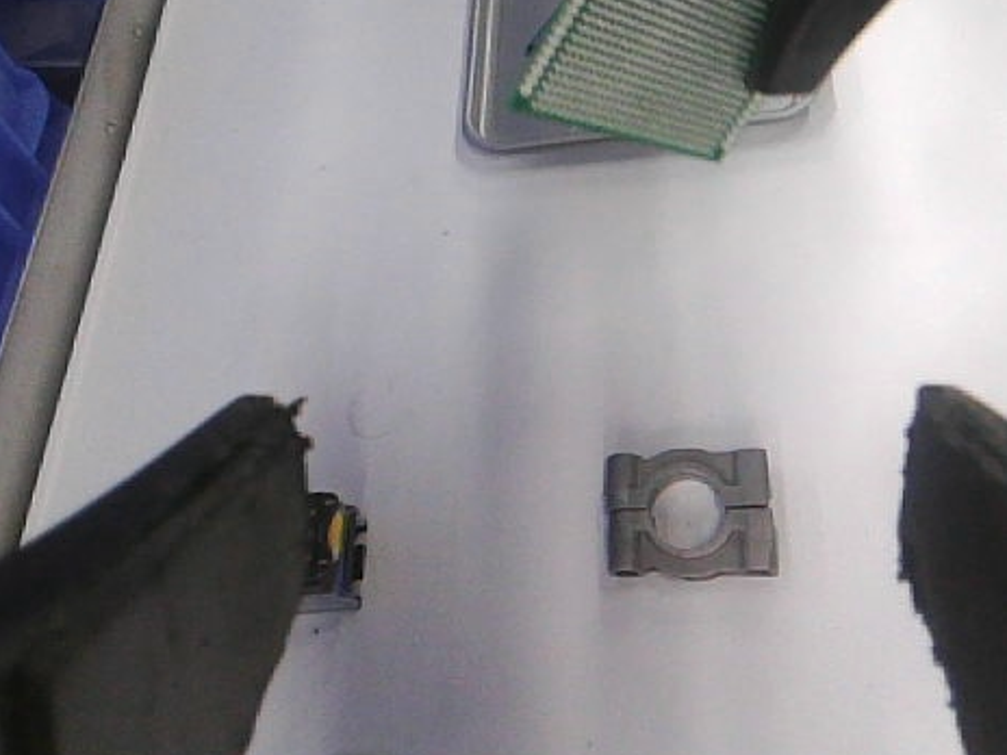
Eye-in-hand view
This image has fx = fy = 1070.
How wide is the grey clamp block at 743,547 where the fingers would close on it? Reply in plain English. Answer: The real-world width of the grey clamp block at 743,547 is close to 5.1 cm.
